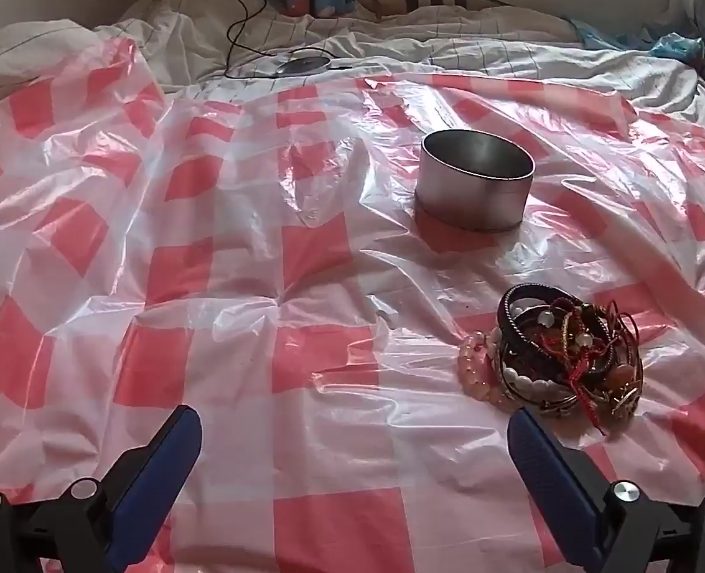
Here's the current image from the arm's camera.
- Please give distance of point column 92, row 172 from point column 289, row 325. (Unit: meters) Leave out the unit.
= 0.227
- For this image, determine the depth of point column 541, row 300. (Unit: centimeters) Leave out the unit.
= 22.1
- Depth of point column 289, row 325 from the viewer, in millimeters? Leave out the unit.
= 234
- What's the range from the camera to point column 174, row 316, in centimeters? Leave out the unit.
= 22.8
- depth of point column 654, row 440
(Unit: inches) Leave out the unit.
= 6.0
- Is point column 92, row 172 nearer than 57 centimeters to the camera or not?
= yes
